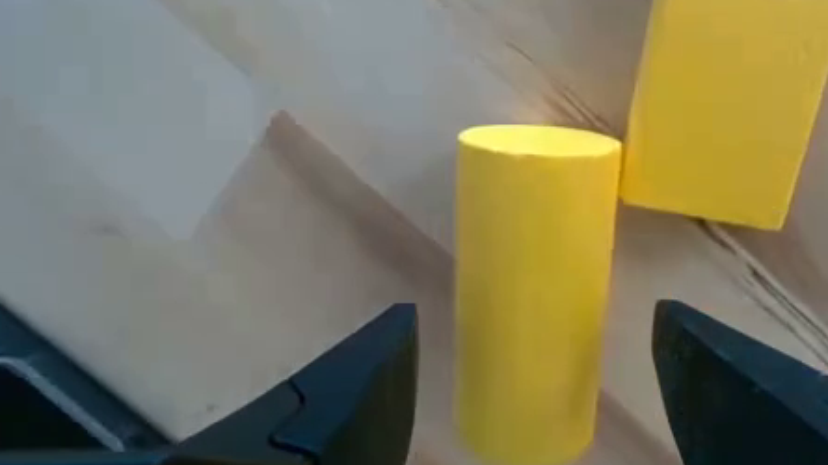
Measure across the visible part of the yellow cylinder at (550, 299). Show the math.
True size: about 2.6 cm
Opposite edges: (456, 292), (604, 304)
Apparent size = sqrt((604 - 456)^2 + (304 - 292)^2) = 148 px
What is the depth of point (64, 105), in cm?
13.8
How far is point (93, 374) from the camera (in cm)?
16.0
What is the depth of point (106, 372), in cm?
15.9
